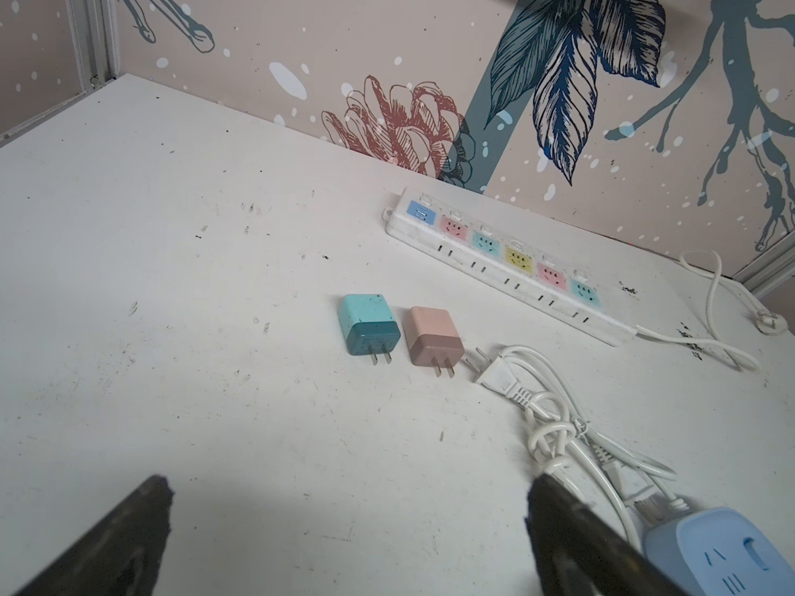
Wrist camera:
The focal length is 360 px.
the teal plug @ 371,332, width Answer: 0.044 meters.
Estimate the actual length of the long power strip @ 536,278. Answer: 0.274 meters.
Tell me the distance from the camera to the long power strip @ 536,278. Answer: 0.416 meters.
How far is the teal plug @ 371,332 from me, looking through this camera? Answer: 0.291 meters.
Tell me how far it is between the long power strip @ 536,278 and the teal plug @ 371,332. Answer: 0.238 meters.
